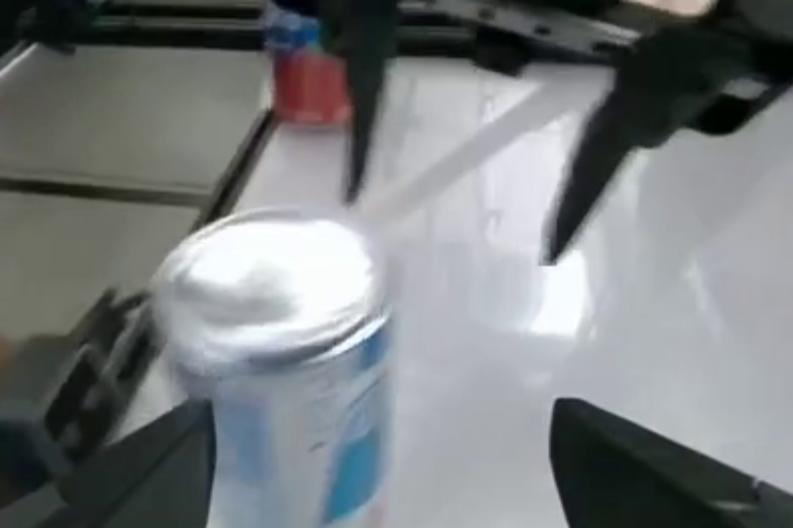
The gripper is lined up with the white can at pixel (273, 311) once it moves 2 centimeters to the left and 1 centimeter up.
